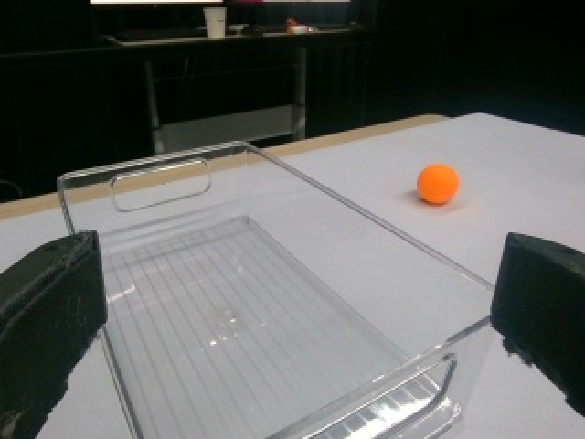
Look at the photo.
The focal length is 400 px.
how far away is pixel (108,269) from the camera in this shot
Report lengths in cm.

I'd say 31.9 cm.

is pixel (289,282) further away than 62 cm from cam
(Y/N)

N

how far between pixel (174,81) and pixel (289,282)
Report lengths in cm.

Looks like 169.9 cm.

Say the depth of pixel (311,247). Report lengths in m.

Roughly 0.308 m from the viewpoint.

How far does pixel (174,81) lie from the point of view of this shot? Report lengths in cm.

I'd estimate 176.9 cm.

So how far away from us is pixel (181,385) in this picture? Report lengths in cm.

Maybe 22.3 cm.

